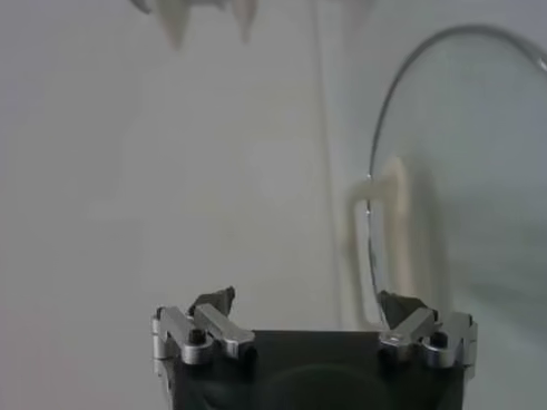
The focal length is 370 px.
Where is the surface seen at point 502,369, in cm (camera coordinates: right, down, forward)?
(13.3, 9.5, 20.3)

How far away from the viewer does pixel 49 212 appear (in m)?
0.589

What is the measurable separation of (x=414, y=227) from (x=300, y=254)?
1.002 ft

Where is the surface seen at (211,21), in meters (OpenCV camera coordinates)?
(-0.104, -0.307, 0.625)

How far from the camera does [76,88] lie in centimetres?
60.7

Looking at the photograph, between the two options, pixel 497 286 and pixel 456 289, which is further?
pixel 456 289

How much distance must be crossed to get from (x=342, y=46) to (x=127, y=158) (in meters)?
0.371

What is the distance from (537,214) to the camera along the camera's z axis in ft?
0.557

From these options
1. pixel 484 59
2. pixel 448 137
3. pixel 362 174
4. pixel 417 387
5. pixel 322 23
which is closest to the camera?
pixel 417 387

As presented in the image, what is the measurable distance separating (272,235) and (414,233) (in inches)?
12.48

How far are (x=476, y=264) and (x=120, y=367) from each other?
0.543m

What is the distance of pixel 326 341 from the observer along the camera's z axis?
162 mm

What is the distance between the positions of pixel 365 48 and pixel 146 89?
38.9 centimetres

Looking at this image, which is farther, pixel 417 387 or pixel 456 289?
pixel 456 289

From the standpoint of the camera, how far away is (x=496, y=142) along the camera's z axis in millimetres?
191

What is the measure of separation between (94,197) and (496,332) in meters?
0.571

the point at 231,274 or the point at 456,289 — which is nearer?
the point at 456,289

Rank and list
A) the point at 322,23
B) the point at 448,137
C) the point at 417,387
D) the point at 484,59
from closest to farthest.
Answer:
the point at 417,387 < the point at 484,59 < the point at 448,137 < the point at 322,23

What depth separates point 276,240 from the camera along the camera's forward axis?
0.584m

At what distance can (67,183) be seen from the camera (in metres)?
0.593

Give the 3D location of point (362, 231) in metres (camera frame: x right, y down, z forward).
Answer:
(0.105, 0.031, 0.426)

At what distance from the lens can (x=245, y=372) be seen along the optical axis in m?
0.142

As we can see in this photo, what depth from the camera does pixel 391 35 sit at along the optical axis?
0.976 ft
